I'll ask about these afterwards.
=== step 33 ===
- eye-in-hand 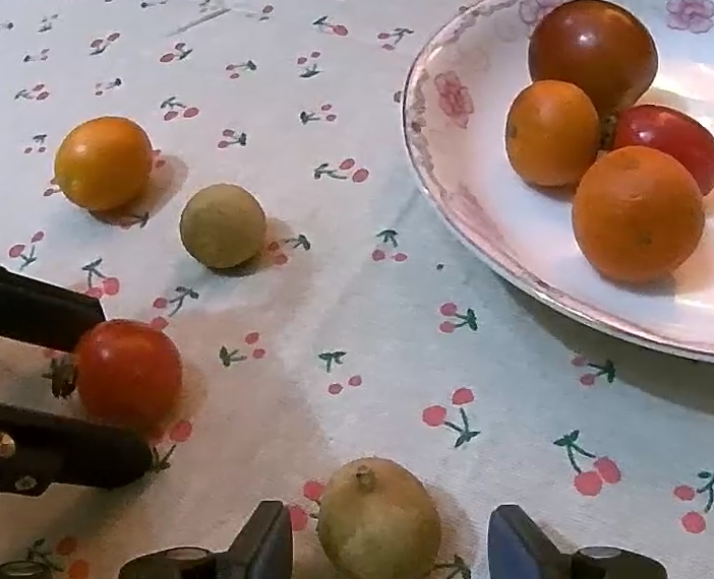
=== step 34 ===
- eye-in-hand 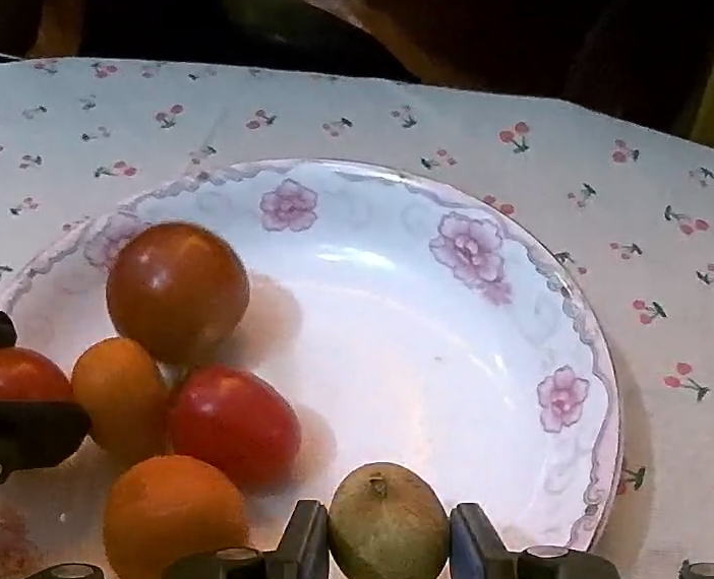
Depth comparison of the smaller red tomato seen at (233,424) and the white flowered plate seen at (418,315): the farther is the white flowered plate.
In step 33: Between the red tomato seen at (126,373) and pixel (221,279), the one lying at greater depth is pixel (221,279).
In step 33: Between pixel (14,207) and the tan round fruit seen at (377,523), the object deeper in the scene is pixel (14,207).
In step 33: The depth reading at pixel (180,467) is 18 cm.
